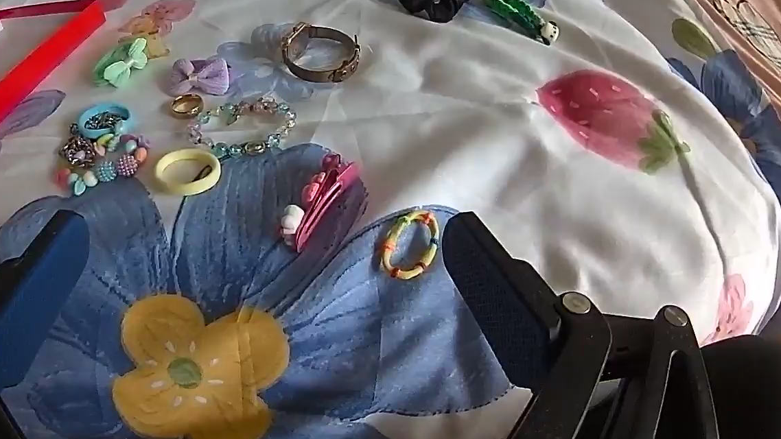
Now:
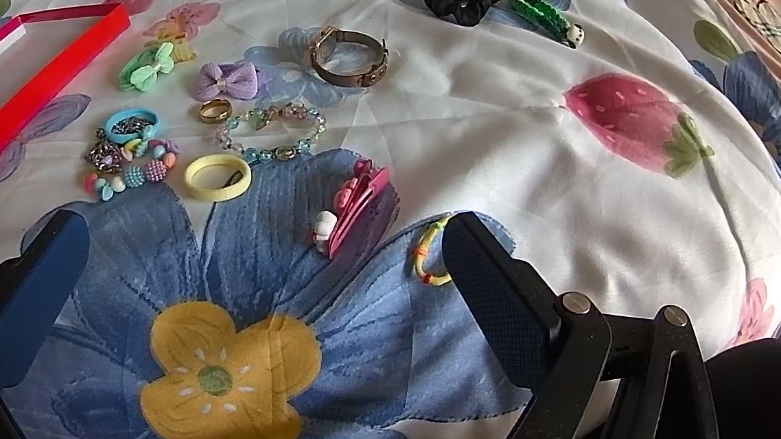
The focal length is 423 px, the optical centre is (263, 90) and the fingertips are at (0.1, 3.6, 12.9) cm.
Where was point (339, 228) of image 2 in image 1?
[306, 222]
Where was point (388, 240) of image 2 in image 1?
[355, 234]
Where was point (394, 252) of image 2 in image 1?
[362, 246]
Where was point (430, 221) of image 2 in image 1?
[398, 216]
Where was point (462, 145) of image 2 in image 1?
[431, 141]
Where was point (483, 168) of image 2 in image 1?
[452, 163]
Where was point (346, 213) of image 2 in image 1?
[313, 207]
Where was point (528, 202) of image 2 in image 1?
[497, 198]
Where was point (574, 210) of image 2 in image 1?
[544, 205]
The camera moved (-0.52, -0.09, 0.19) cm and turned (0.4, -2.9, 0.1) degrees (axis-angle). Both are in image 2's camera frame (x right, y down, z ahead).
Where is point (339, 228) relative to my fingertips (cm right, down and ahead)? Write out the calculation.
Match in image 1: (306, 222)
Lens distortion: too large to triangulate
Estimated depth ≈ 18.3 cm
Right of the camera ≈ 3.5 cm
Down from the camera ≈ 6.3 cm
From the fingertips = (right, down, depth) - fingertips = (3.5, 6.3, 18.3) - (0.1, 3.6, 12.9) = (3.4, 2.7, 5.4) cm
Would closing now pinch that exact spot? no
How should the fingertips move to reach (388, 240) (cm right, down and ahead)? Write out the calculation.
Match in image 1: (355, 234)
Lens distortion: too large to triangulate
Estimated depth ≈ 17.3 cm
Right of the camera ≈ 5.5 cm
Down from the camera ≈ 6.6 cm
From the fingertips = (right, down, depth) - fingertips = (5.5, 6.6, 17.3) - (0.1, 3.6, 12.9) = (5.4, 3.0, 4.4) cm
Would closing now pinch that exact spot? no
